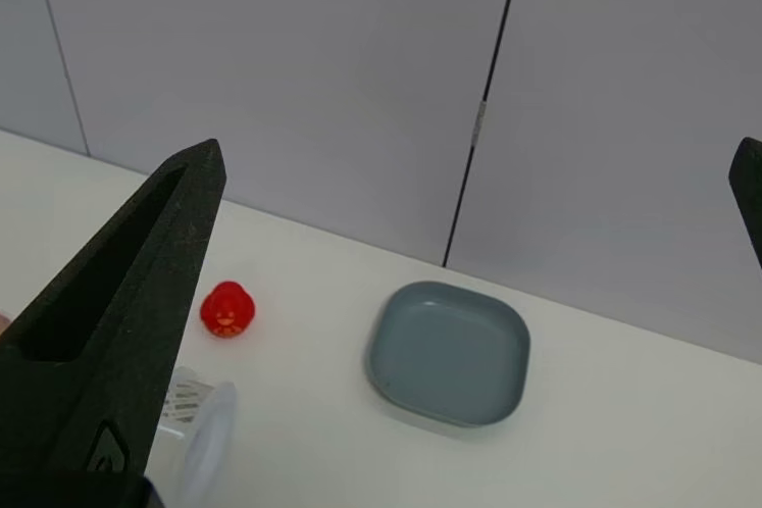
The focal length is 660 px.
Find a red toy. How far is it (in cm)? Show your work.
Pixel: (227, 308)
Edge pixels: (208, 330), (246, 292)
Size in the image = sqrt((246 - 208)^2 + (330 - 292)^2) = 54 px
Physical size: about 4.6 cm
Depth = focal length * physical size / size in the image = 660 * 4.6 / 54 = 56.2 cm
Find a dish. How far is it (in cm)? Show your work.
Pixel: (449, 353)
Edge pixels: (371, 333), (527, 375)
Size in the image = sqrt((527 - 371)^2 + (375 - 333)^2) = 162 px
Physical size: about 14.2 cm
Depth = focal length * physical size / size in the image = 660 * 14.2 / 162 = 57.9 cm
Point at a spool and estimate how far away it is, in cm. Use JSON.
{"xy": [198, 435], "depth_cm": 43.2}
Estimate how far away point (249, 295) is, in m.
0.625
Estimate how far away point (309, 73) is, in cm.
57.4
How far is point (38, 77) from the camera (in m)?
0.675
